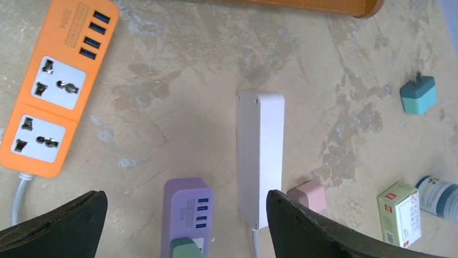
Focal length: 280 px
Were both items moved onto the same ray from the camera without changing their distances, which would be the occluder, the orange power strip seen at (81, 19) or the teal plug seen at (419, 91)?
The orange power strip.
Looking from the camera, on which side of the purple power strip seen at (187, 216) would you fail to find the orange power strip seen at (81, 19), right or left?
Right.
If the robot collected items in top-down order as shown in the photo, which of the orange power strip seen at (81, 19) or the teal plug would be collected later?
The teal plug.
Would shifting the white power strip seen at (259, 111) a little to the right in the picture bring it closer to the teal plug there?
Yes.
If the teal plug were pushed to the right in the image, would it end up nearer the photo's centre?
No.
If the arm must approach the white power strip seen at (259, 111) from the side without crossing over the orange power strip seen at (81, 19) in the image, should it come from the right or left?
Right.
